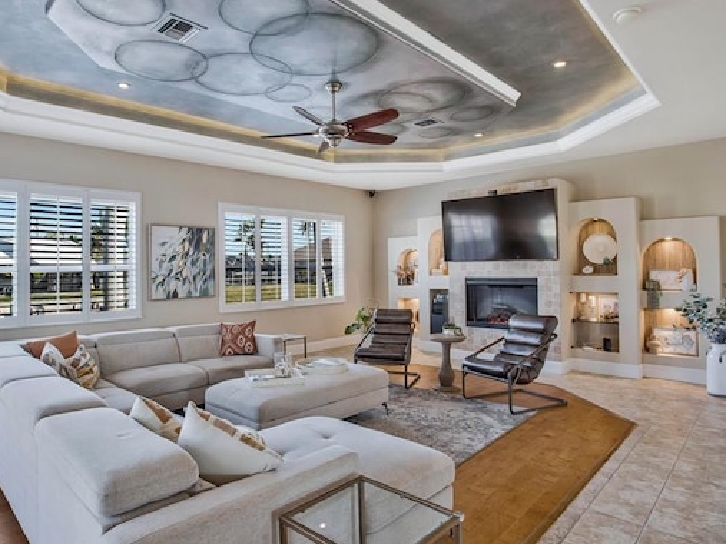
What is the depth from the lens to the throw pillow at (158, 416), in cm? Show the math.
Opposite edges: (132, 404), (180, 431)
Real span across the line of sight ≈ 24.5 cm
Span in pixels = √((180 - 132)² + (431 - 404)²) = 55 px
Focal length ≈ 480 px
Depth = focal length × real span / span in pixels = 480 × 24.5 / 55 = 213.8 cm
